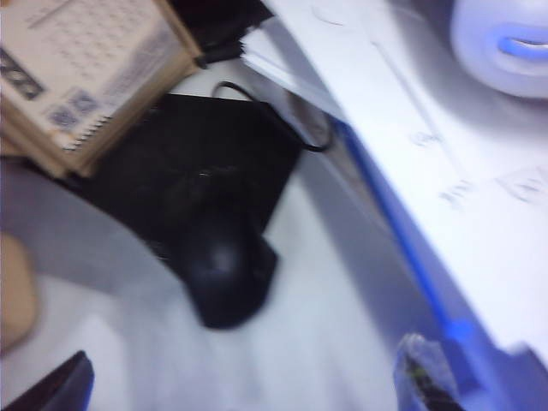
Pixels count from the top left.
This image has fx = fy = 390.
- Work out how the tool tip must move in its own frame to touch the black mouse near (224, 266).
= left: 2.3 cm, then down: 6.2 cm, then forward: 10.4 cm
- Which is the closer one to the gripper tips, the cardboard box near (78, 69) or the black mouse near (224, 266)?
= black mouse
